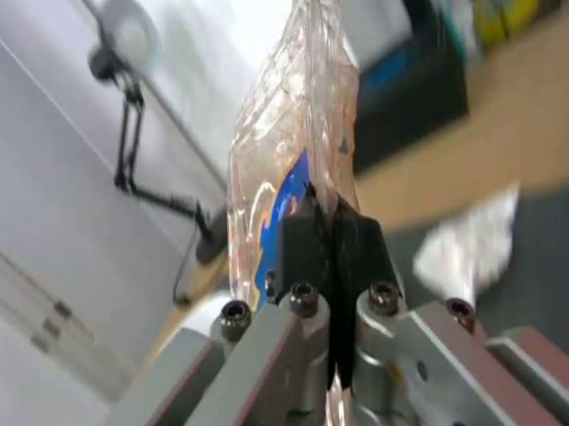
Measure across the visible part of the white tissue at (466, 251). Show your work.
Real size: about 13.9 cm
Edge pixels: (434, 291), (518, 188)
Size in pixels = sqrt((518 - 434)^2 + (291 - 188)^2) = 133 px
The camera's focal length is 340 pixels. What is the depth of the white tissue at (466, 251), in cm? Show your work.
Depth = focal length * real size / size in pixels = 340 * 13.9 / 133 = 35.5 cm
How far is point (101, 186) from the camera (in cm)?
116.9
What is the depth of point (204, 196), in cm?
106.1
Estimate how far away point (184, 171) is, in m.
1.031
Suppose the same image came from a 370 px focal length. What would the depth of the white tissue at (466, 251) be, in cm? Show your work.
Depth = focal length * real size / size in pixels = 370 * 13.9 / 133 = 38.7 cm
